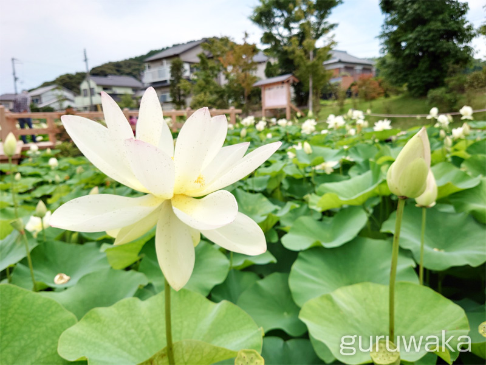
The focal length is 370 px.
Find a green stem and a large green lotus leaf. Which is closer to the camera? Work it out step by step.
Green stem: at (394, 269), depth ≈ 51.3 cm
Large green lotus leaf: at (338, 271), depth ≈ 88.3 cm
Compare the depths: 51.3 < 88.3
Closer to the camera: green stem
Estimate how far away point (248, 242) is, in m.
0.432
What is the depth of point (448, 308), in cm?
63.9
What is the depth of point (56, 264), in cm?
97.3
